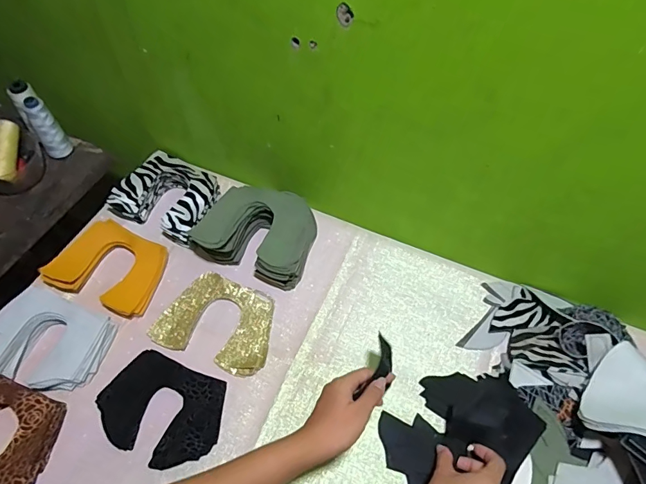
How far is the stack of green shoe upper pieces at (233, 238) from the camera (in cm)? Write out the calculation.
Edge pixels: (189, 231), (302, 274)
Actual span ≈ 19.3 cm
Apparent span = √((302 − 189)² + (274 − 231)²) = 121 px
Focal length ≈ 420 px
Depth = focal length × actual span / apparent span = 420 × 19.3 / 121 = 67.0 cm
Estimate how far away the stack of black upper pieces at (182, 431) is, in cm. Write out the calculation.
Edge pixels: (102, 390), (217, 442)
Actual span ≈ 16.7 cm
Apparent span = √((217 − 102)² + (442 − 390)²) = 126 px
Depth = focal length × actual span / apparent span = 420 × 16.7 / 126 = 55.7 cm
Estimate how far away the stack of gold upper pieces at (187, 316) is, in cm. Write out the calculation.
Edge pixels: (154, 321), (264, 365)
Actual span ≈ 17.6 cm
Apparent span = √((264 − 154)² + (365 − 321)²) = 118 px
Depth = focal length × actual span / apparent span = 420 × 17.6 / 118 = 62.6 cm
